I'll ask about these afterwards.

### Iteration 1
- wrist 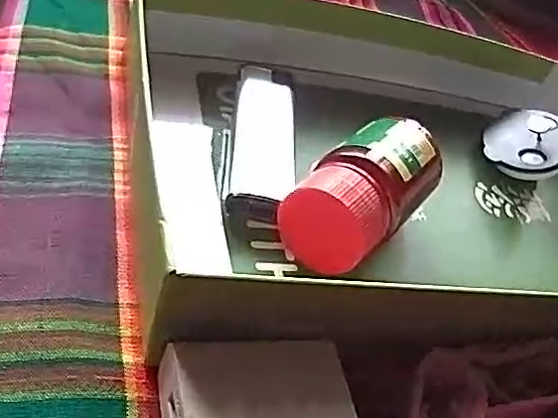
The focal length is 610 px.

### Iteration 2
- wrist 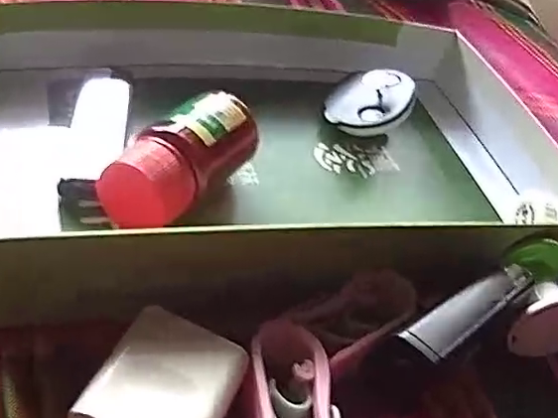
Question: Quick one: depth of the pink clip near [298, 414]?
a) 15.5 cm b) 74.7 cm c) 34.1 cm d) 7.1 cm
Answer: a

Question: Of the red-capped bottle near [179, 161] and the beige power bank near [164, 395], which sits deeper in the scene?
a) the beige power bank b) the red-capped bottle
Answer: b


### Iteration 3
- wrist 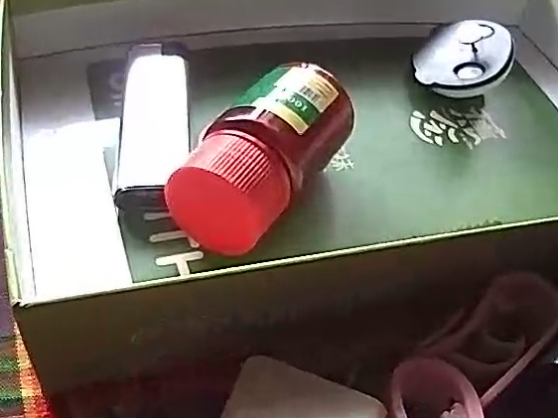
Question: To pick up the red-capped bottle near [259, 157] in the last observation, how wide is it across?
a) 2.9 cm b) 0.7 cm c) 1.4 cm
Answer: a

